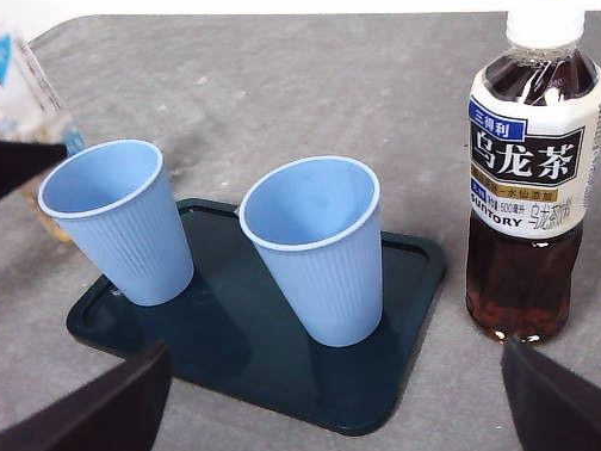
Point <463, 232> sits 40.9 cm from the camera.
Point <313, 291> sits 30.7 cm from the camera.
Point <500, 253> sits 28.0 cm from the camera.
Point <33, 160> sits 42.9 cm from the camera.
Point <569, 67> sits 21.2 cm from the camera.
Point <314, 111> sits 58.7 cm from the camera.
